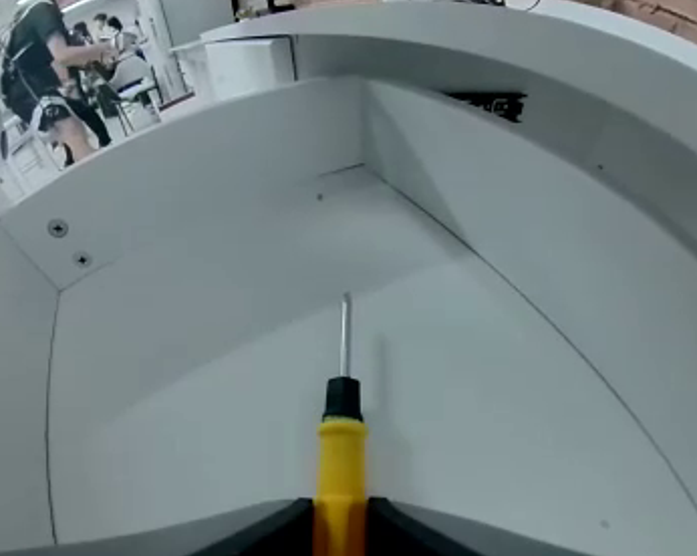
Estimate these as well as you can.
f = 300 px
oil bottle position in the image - No oil bottle in view
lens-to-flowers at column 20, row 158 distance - Not found
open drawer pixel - column 510, row 407
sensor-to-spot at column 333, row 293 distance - 17.7 cm
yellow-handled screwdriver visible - YES
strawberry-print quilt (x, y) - No strawberry-print quilt in view
